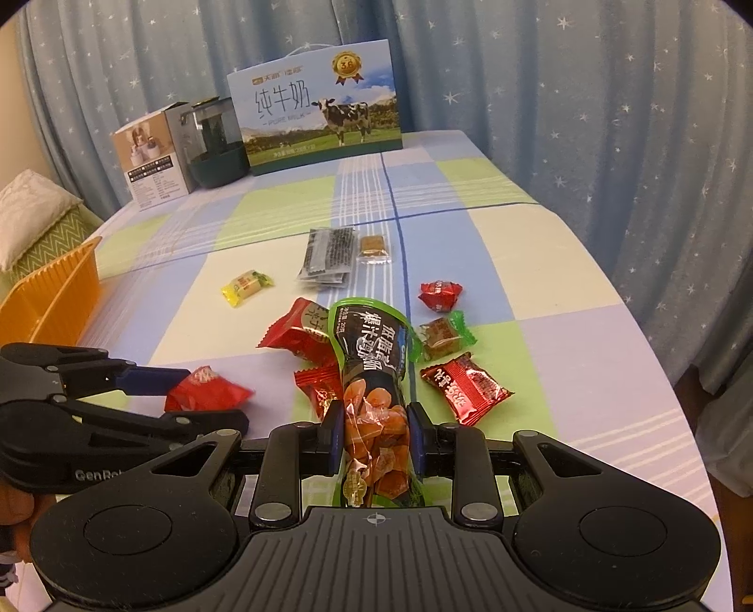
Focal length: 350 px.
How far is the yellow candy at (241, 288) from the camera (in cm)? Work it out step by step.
True span ≈ 4.2 cm
Edges: (225, 299), (264, 274)
Apparent span = √((264 - 225)² + (299 - 274)²) = 46 px
Distance = focal length · true span / apparent span = 350 · 4.2 / 46 = 32.0 cm
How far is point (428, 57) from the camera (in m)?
0.569
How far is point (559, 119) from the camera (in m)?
0.581
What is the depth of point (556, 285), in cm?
25.5
